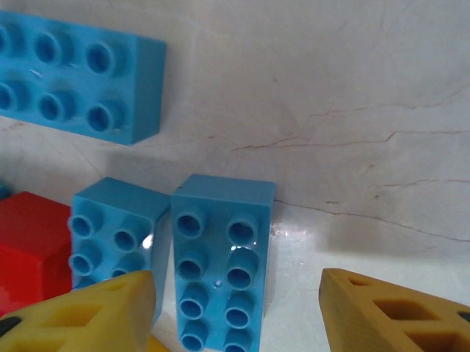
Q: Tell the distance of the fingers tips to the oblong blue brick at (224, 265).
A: 8 mm.
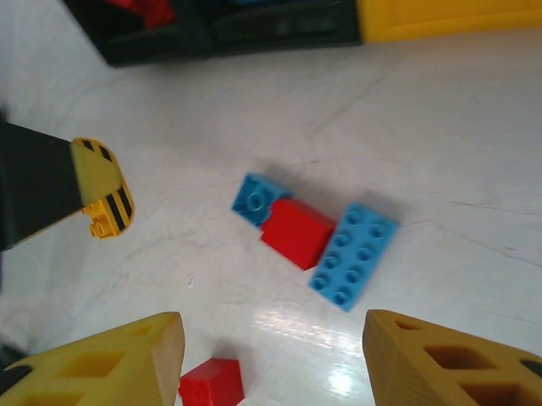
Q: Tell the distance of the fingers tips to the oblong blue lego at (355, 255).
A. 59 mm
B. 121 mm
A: B. 121 mm
